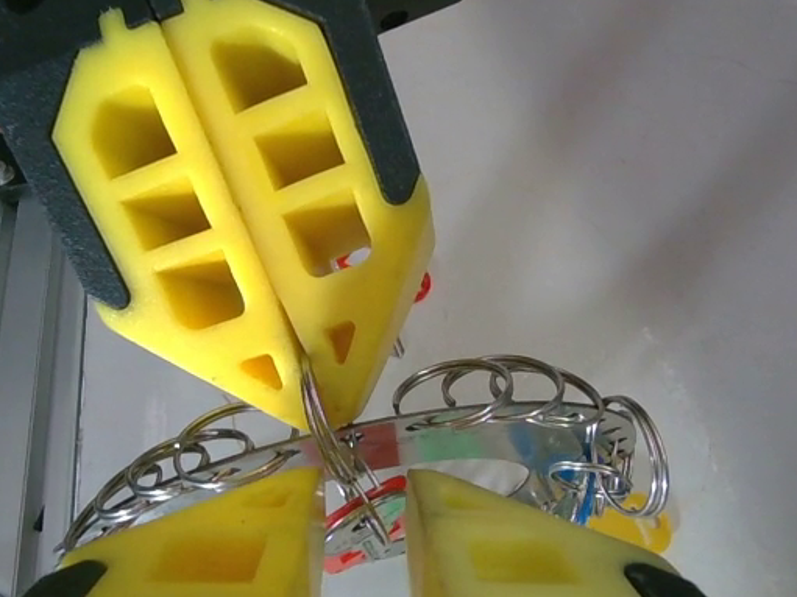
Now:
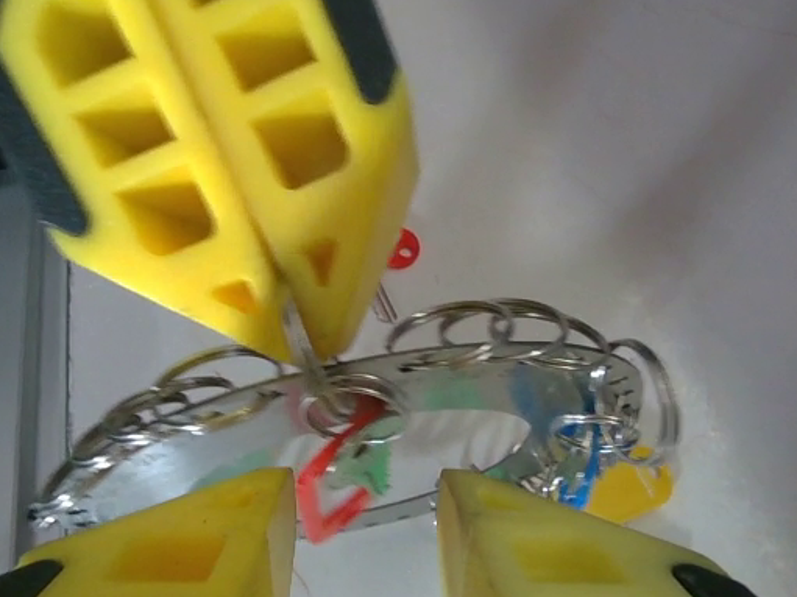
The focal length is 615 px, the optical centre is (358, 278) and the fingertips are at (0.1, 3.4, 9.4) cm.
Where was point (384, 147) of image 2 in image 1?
[403, 242]
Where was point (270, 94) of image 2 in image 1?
[300, 191]
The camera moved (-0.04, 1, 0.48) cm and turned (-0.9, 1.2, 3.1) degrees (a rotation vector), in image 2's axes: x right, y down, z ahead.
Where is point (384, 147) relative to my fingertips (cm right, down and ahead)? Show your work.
In image 1: (403, 242)
Lens distortion: small
Corrected for the turn = (403, 242) rotated by (0.9, -1.2, -3.1) degrees = (388, 230)
Disparity in y = 230 - 147 = 83 px
Pixels from centre = 230 - 278 = -48 px
Depth = (focal length * move down - pixels from centre * move ahead) / disparity = (615 * 1 - (-48) * 0.48) / 83 = (615 - (-23.04)) / 83 = 638.04 / 83 = 7.7 cm
Right of the camera = (x - centre x) * depth / focal length = (384 - 358) * 7.7 / 615 = 0.3 cm
Down from the camera = (y - centre y) * depth / focal length = (147 - 278) * 7.7 / 615 = -1.6 cm
Offset = (right, down, depth) - fingertips = (0.3, -1.6, 7.7) - (0.1, 3.4, 9.4) = (0.2, -5.0, -1.7) cm
Would the fingertips close on that exact spot? no
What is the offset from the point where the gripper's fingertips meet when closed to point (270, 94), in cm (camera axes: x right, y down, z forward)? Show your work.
In image 1: (300, 191)
Lens distortion: small
Corrected for the turn = (300, 191) rotated by (0.9, -1.2, -3.1) degrees = (282, 185)
Disparity in y = 185 - 94 = 91 px
Pixels from centre = 185 - 278 = -93 px
Depth = (focal length * move down - pixels from centre * move ahead) / disparity = (615 * 1 - (-93) * 0.48) / 91 = (615 - (-44.64)) / 91 = 659.64 / 91 = 7.2 cm
Right of the camera = (x - centre x) * depth / focal length = (270 - 358) * 7.2 / 615 = -1.0 cm
Down from the camera = (y - centre y) * depth / focal length = (94 - 278) * 7.2 / 615 = -2.2 cm
Offset = (right, down, depth) - fingertips = (-1.0, -2.2, 7.2) - (0.1, 3.4, 9.4) = (-1.1, -5.6, -2.2) cm
Would the fingertips close on that exact spot? no
